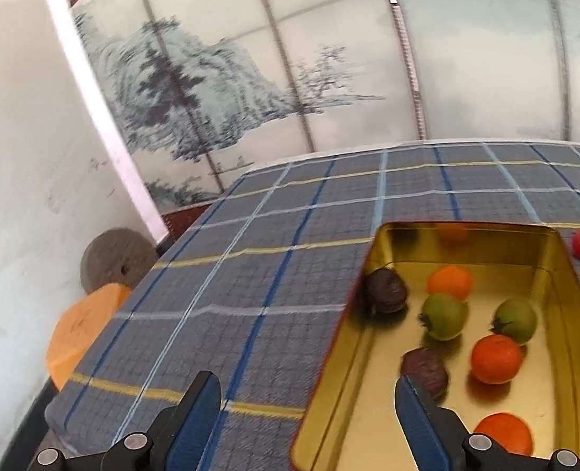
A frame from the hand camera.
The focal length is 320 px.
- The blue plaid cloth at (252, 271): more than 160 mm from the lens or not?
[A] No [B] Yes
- B
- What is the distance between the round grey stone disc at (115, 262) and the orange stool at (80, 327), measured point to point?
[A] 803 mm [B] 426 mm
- A
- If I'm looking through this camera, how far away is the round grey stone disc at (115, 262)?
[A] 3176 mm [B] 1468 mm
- B
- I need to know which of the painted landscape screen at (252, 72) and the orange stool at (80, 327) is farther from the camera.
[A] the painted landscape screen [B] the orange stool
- A
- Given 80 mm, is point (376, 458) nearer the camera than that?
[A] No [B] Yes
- A
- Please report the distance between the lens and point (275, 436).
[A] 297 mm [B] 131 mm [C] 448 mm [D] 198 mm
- D
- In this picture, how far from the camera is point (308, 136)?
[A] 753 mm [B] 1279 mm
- B
